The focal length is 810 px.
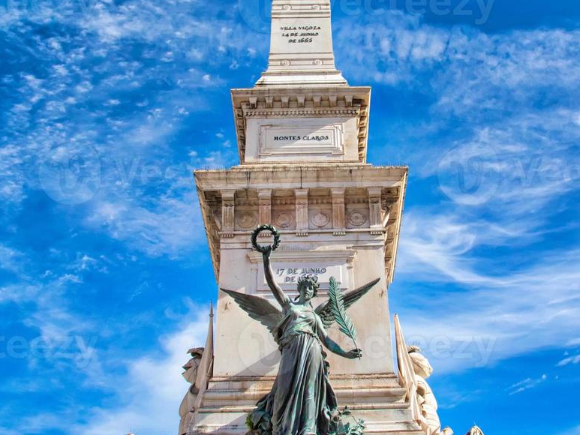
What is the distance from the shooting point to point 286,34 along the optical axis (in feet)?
87.3

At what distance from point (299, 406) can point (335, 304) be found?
2.88m

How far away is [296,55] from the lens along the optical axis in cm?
2615

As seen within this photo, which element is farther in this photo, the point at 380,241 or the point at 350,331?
the point at 380,241

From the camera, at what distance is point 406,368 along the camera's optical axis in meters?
20.3

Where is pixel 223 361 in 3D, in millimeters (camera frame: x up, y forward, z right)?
(-3540, 20064, -1613)

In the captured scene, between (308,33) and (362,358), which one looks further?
(308,33)

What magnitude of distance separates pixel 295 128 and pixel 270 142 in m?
0.90

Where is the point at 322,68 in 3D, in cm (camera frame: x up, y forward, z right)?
(476, 2573, 103)

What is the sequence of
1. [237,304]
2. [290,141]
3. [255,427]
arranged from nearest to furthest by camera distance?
1. [255,427]
2. [237,304]
3. [290,141]

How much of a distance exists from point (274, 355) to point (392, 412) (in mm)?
3269

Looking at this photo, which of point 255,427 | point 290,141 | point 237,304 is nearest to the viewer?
point 255,427

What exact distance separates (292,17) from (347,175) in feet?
25.4

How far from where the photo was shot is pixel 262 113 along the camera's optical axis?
24463mm

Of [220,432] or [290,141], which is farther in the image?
[290,141]

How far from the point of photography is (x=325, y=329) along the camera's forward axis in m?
17.5

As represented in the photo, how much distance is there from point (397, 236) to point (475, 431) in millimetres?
9736

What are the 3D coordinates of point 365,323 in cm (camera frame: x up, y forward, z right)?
(-269, 2061, 193)

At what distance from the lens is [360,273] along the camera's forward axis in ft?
69.1

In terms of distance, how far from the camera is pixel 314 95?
24342 mm

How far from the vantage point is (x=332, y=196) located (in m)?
22.0

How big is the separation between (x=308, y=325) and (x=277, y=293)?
909 millimetres

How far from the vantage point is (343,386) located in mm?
19401
